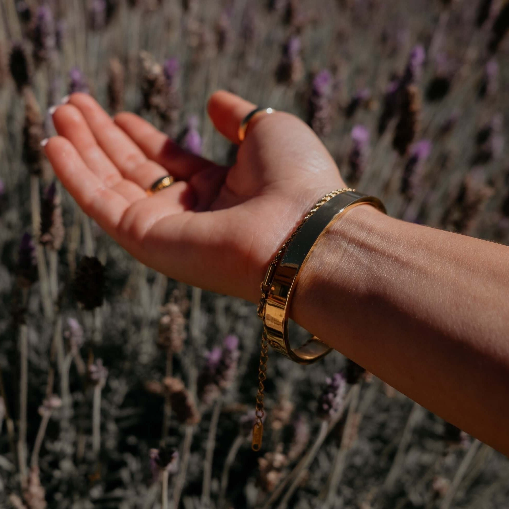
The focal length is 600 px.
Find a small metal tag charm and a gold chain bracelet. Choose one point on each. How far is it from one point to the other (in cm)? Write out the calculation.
Small metal tag charm: at (257, 436), depth ≈ 21.4 cm
Gold chain bracelet: at (286, 285), depth ≈ 21.7 cm
Gap across the image ≈ 5.5 cm
Depth gap = 21.7 - 21.4 = 0.3 cm
Straight-line distance = sqrt(gap across the image^2 + depth gap^2) = sqrt(5.5^2 + 0.3^2) = 5.5 cm
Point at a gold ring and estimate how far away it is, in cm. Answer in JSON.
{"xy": [249, 119], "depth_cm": 28.7}
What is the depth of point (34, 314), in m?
0.351
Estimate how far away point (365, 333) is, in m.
0.201
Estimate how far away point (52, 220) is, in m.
0.248
